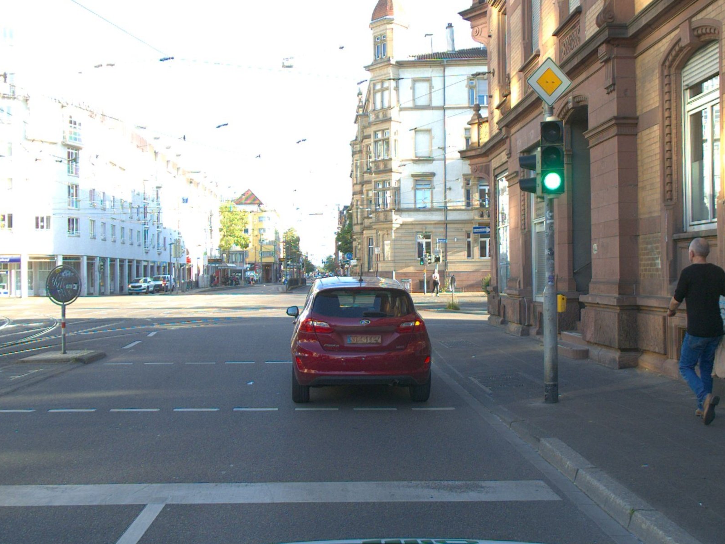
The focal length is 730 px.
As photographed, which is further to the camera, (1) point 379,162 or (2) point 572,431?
(1) point 379,162

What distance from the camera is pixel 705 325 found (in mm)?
6898

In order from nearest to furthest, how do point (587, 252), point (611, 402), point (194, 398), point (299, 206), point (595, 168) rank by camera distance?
1. point (611, 402)
2. point (194, 398)
3. point (595, 168)
4. point (587, 252)
5. point (299, 206)

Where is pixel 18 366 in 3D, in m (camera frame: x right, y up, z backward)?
(-5.56, -1.45, -12.01)

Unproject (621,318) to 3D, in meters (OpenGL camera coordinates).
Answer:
(3.79, -0.64, -10.59)

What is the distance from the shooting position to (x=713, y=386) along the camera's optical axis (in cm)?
675

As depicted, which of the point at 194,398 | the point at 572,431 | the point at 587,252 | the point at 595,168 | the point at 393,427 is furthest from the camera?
the point at 587,252

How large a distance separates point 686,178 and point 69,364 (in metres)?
10.0

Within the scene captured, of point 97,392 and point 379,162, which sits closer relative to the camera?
point 97,392

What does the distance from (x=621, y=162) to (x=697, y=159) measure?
1.16 meters

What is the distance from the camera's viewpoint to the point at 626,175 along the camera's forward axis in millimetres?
10745

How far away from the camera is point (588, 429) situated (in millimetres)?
6838

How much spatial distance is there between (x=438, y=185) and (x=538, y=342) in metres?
45.0

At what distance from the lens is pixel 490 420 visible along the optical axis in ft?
25.8

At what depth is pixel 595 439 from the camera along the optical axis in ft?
21.1

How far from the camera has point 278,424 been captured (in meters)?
7.68

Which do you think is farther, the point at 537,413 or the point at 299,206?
the point at 299,206

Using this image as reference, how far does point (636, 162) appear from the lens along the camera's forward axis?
10.7m

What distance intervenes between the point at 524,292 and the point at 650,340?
227 inches

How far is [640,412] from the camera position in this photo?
763 centimetres

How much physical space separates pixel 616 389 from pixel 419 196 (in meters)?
50.9

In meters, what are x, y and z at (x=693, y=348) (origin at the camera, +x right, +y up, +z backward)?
(3.19, -0.70, -6.97)

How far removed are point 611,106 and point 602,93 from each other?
1.56 feet
